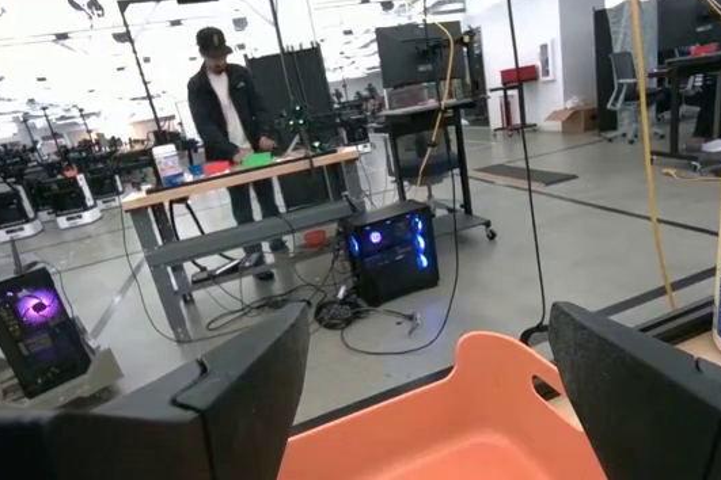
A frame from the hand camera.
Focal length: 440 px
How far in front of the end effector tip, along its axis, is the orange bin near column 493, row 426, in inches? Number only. 5.9
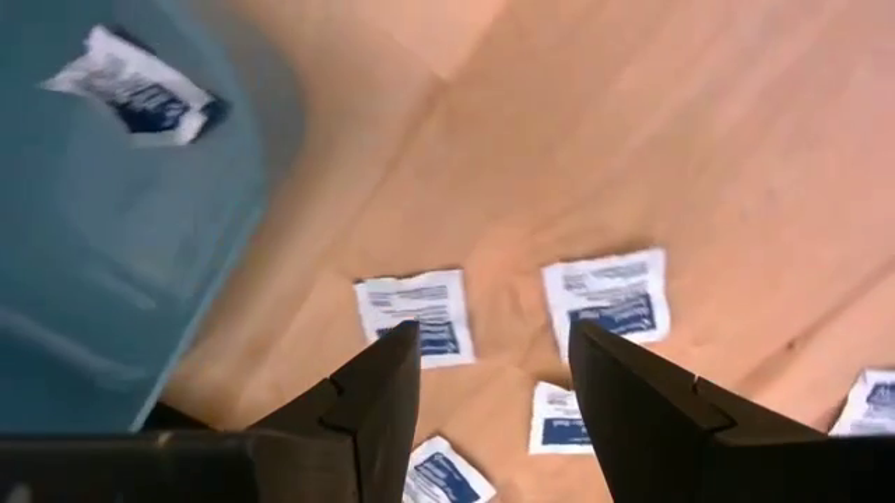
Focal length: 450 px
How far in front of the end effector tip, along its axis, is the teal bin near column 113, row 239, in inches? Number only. 3.3
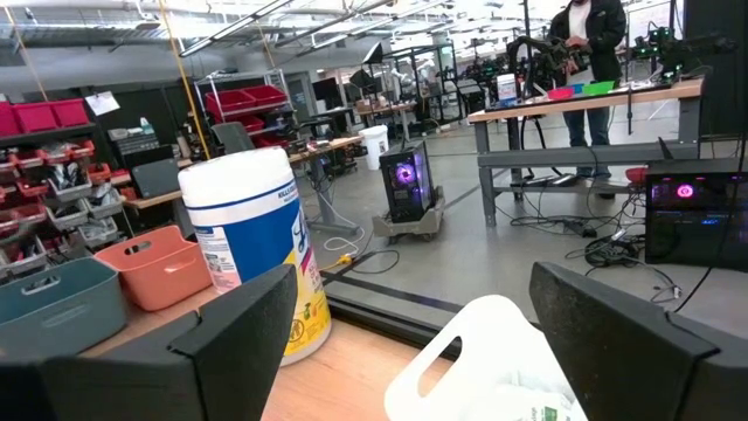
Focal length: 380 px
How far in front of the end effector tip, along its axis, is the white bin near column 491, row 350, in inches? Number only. 6.0
